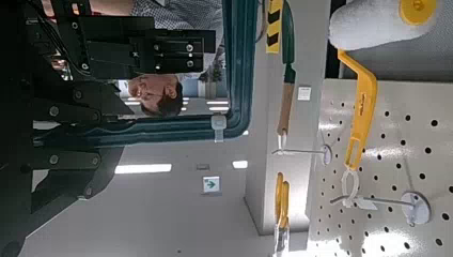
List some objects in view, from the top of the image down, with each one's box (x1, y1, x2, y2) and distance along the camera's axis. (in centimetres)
1. yellow handled tool: [338, 49, 377, 170], 20.9 cm
2. white pegboard: [308, 79, 453, 257], 25.8 cm
3. ceiling light: [115, 164, 172, 173], 358.2 cm
4. yellow handled tool: [275, 172, 290, 228], 40.4 cm
5. green exit sign: [203, 176, 221, 194], 319.9 cm
6. metal pegboard hook: [330, 192, 432, 227], 25.0 cm

